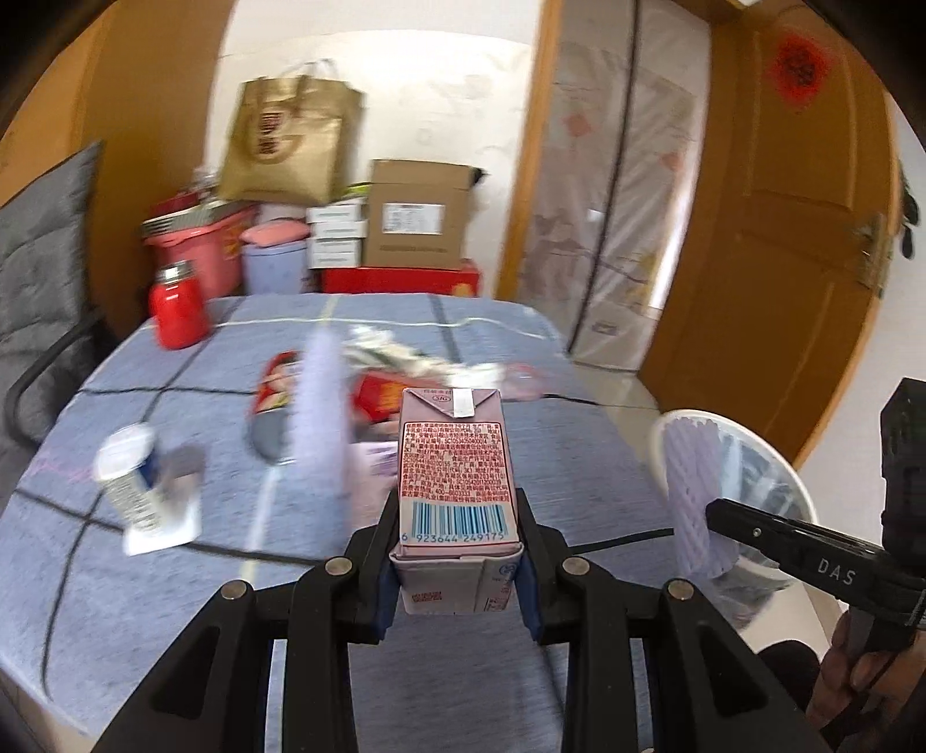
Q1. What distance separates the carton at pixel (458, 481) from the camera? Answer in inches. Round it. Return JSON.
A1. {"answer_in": 4}

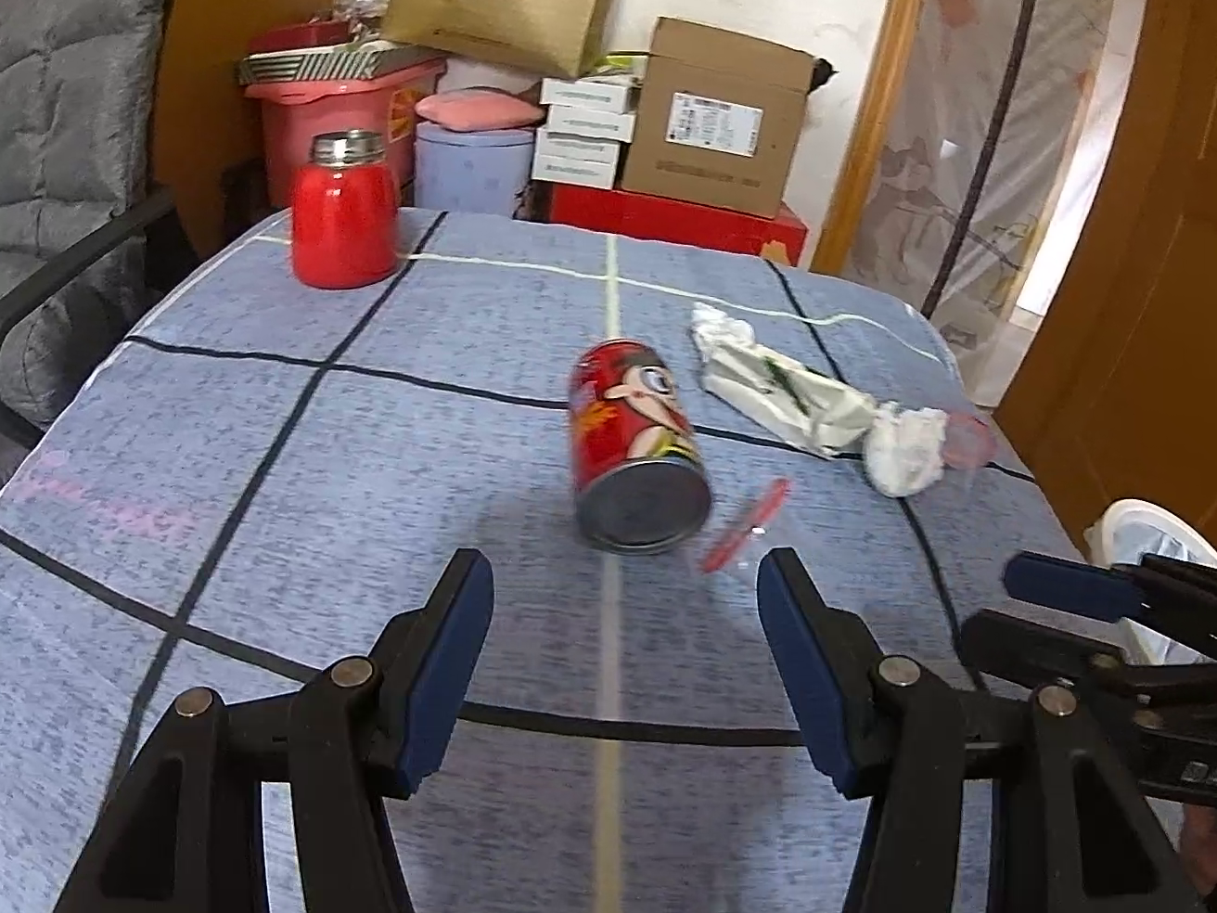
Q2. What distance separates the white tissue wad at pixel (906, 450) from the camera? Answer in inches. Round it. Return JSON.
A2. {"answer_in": 10}

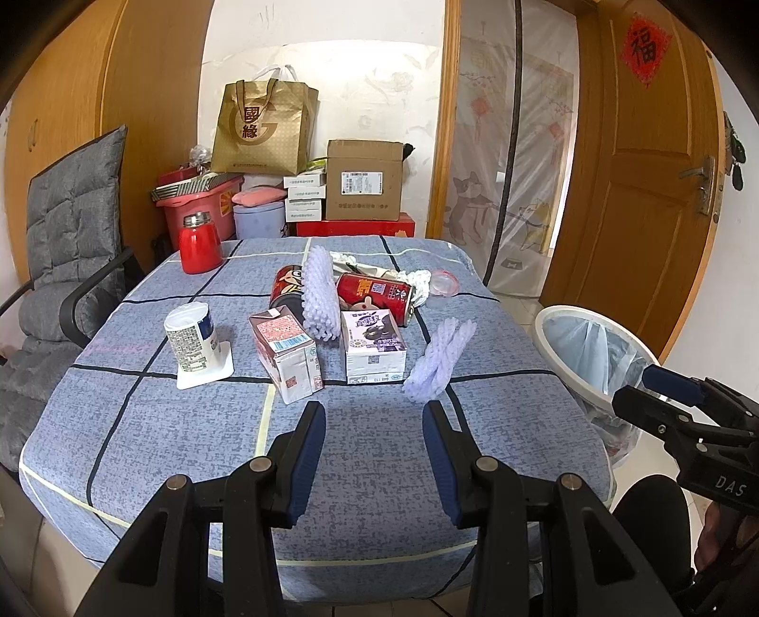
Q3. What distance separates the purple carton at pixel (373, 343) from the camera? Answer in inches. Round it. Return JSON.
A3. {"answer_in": 10}

